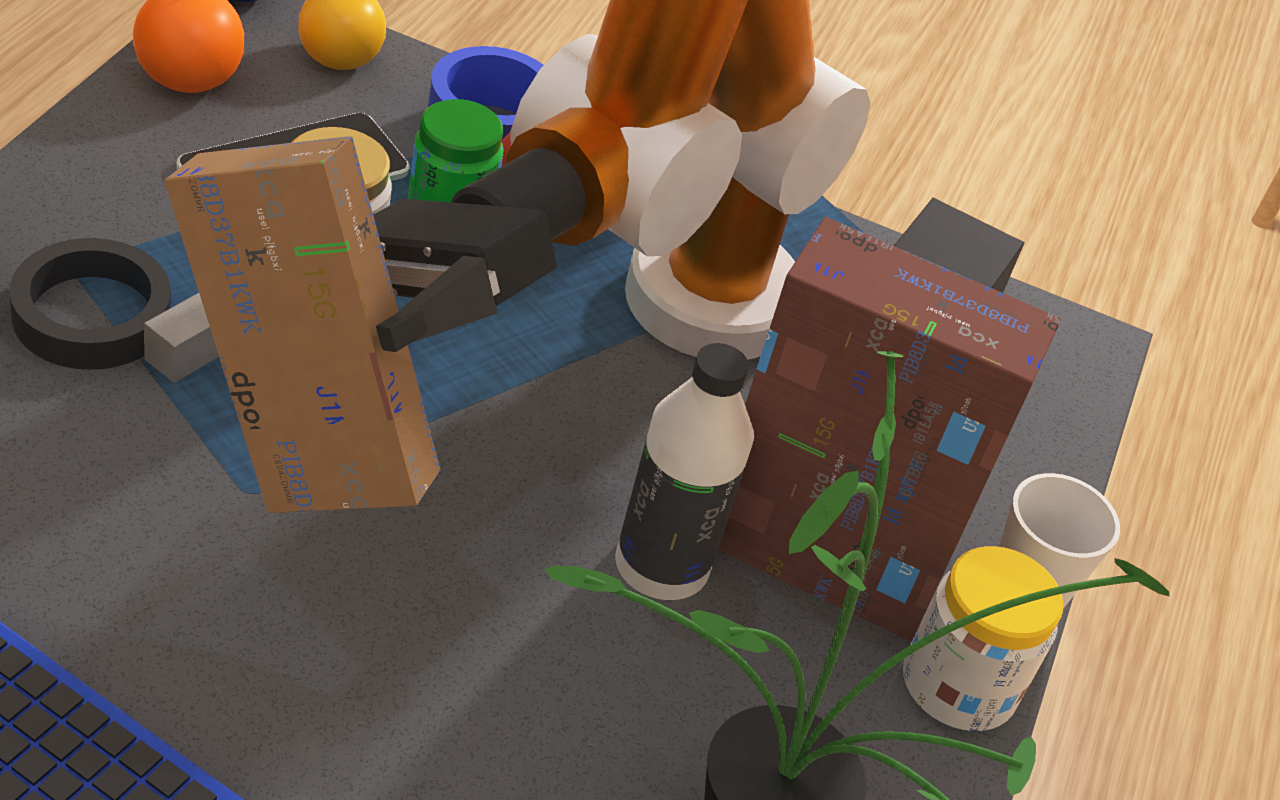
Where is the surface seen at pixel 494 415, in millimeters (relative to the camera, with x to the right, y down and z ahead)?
(-96, 10, 1227)

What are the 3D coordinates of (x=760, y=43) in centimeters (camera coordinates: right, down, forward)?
(7.1, -21.0, 109.0)

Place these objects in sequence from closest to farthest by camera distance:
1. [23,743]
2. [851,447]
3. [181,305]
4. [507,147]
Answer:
1. [23,743]
2. [851,447]
3. [181,305]
4. [507,147]

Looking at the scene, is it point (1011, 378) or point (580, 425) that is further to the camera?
point (580, 425)

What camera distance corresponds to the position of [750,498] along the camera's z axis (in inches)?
44.80

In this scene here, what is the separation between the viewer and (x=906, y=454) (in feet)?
3.488

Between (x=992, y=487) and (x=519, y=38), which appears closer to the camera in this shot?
(x=992, y=487)

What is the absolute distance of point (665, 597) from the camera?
44.91 inches

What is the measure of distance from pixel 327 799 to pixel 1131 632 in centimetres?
128.3

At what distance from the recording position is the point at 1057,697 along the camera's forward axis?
1.979 m

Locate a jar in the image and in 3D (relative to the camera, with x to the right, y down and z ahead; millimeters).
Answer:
(988,649), at (199, 143, 1058)

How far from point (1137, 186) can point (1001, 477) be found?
152.4 cm

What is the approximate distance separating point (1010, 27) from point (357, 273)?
7.254 feet

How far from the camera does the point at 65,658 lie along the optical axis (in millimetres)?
1034

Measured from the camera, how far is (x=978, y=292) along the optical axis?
1.040 meters

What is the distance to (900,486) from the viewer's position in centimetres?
108.0

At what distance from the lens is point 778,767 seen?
976mm

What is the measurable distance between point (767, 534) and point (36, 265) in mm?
508
